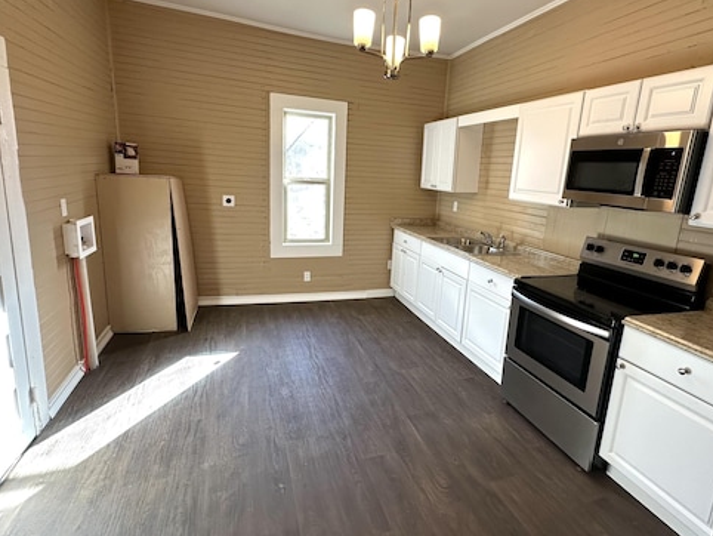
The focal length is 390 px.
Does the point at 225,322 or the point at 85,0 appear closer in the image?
the point at 85,0

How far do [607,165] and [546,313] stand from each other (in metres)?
0.96

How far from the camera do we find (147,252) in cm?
359

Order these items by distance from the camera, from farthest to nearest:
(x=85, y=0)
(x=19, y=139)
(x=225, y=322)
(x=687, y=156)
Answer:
1. (x=225, y=322)
2. (x=85, y=0)
3. (x=19, y=139)
4. (x=687, y=156)

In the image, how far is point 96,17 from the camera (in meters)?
3.33

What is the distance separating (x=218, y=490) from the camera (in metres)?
2.01

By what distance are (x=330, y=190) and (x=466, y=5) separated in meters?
2.27

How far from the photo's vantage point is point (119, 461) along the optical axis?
219cm

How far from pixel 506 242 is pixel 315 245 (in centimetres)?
216

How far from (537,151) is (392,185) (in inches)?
81.6

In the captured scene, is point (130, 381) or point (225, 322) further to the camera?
point (225, 322)

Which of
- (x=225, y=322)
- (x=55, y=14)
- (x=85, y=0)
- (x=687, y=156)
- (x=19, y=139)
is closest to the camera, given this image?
(x=687, y=156)

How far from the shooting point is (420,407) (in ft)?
8.87

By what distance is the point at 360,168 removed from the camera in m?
4.50

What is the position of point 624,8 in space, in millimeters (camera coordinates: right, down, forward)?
(1787, -1725, 2395)

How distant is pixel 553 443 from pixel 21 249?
10.5 ft

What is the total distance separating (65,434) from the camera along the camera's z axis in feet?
7.87

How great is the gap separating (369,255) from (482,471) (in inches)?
119

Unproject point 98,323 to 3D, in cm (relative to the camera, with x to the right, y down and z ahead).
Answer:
(-217, 46, 343)

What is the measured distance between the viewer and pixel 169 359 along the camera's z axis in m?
3.31

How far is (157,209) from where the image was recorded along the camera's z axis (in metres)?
3.53

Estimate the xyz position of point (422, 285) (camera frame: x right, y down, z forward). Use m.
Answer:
(0.72, 0.17, 4.12)

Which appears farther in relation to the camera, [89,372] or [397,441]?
[89,372]
